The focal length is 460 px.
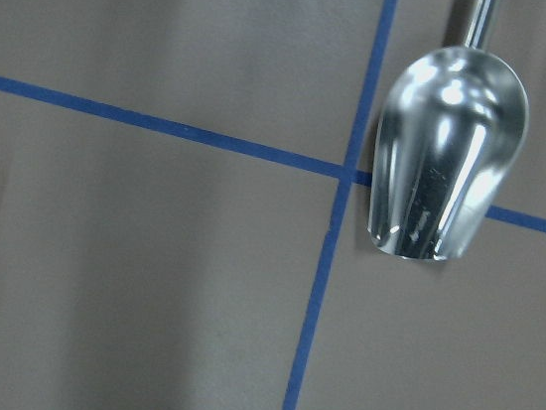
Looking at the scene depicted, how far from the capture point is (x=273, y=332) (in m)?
0.34

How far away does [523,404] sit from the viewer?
1.168ft

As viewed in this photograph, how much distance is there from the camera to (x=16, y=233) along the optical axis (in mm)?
328

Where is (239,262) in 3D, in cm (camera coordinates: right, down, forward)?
(-2.5, 4.3, 33.9)

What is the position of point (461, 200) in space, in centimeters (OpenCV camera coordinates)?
(12.9, -0.3, 31.8)

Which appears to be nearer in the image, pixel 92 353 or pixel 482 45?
pixel 482 45

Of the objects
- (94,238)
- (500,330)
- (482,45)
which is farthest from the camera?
(500,330)

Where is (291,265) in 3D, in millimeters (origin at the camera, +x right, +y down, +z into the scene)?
(14, 45, 342)

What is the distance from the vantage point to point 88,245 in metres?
0.33

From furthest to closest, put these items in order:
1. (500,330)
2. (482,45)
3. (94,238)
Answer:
(500,330) → (94,238) → (482,45)

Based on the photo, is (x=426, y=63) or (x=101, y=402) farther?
(x=101, y=402)

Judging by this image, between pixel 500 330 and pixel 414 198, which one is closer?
pixel 414 198

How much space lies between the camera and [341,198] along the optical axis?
13.50 inches

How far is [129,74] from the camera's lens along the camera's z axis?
330 millimetres

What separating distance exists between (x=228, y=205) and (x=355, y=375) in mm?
159

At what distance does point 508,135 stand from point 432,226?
7.9cm

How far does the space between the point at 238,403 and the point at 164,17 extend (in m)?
0.29

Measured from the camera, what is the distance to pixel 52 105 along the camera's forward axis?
0.33m

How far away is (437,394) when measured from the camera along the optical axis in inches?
13.83

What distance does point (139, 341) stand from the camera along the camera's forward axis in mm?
336

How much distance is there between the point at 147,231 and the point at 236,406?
0.477 ft

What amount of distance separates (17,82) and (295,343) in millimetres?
278

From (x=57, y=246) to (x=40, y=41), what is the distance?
0.489ft
